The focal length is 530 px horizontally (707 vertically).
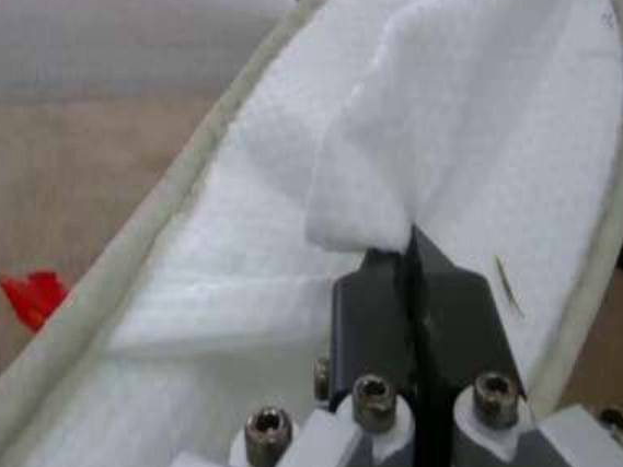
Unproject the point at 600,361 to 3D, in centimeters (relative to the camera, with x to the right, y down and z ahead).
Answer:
(44.8, 14.9, 77.2)

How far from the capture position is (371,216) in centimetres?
13.2

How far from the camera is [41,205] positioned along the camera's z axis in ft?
2.73

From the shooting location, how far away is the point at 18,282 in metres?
0.65

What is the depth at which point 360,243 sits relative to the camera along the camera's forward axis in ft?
0.43

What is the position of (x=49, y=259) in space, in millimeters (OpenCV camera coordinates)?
(-353, 28, 734)

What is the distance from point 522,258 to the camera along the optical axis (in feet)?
0.48

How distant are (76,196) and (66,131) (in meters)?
0.21

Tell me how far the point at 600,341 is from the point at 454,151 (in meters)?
0.80

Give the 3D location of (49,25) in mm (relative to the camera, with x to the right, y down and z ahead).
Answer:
(-720, -430, 1517)

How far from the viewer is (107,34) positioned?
1.56 m

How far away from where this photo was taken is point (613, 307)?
35.71 inches

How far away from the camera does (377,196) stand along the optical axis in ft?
0.44

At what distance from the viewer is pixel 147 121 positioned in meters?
1.15
